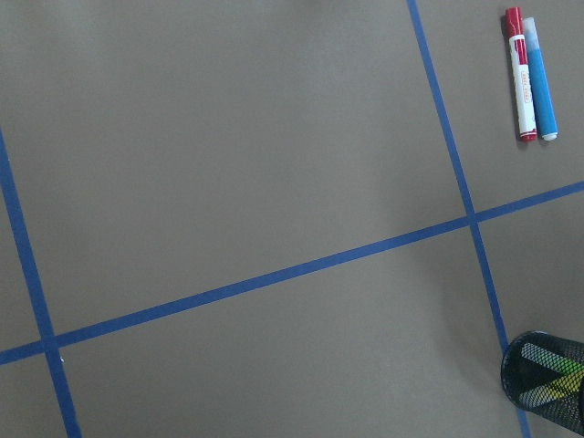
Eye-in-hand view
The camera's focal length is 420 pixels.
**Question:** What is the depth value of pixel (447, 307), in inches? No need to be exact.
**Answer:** 17 in.

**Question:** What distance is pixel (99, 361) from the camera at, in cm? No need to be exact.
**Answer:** 34 cm.

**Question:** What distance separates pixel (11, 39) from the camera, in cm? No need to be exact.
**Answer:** 34 cm.

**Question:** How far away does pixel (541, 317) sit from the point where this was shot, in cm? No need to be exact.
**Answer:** 45 cm.

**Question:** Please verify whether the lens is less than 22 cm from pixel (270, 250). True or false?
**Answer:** False.

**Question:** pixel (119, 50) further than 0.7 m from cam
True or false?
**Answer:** False.

